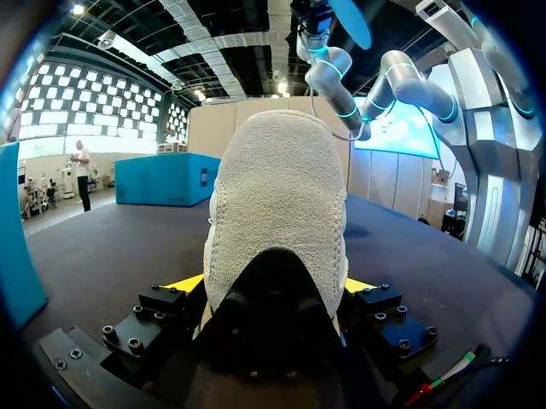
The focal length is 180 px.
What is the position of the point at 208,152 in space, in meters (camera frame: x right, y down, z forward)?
(-0.933, -0.844, 2.479)

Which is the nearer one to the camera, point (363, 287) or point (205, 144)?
point (363, 287)

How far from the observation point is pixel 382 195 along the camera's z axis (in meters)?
2.156

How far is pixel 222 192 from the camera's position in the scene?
0.278 ft

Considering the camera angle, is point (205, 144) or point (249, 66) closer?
point (205, 144)

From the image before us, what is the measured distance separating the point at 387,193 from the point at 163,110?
23.837ft

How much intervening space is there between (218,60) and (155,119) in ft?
10.729

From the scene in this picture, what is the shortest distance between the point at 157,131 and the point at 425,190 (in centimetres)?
764.1

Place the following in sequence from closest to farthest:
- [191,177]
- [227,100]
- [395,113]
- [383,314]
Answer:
[383,314]
[191,177]
[395,113]
[227,100]

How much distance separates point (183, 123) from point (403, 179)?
7331 millimetres

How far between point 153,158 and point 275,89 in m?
6.476

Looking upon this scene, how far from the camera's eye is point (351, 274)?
0.557 ft

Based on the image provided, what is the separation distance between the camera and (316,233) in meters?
0.078

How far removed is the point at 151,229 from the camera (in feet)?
0.857

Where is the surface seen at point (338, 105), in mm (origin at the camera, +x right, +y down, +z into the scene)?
(215, -334, 483)

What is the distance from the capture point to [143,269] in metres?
0.149

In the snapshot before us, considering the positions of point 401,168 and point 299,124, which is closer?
point 299,124

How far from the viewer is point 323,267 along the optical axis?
0.247ft

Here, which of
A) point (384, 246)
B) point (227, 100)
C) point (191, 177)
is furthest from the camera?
point (227, 100)

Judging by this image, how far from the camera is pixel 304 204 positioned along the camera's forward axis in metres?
0.081

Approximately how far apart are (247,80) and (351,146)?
5183 millimetres

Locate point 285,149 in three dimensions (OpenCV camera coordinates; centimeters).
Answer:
(0.7, -2.9, 8.6)

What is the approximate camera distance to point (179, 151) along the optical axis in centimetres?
381.2
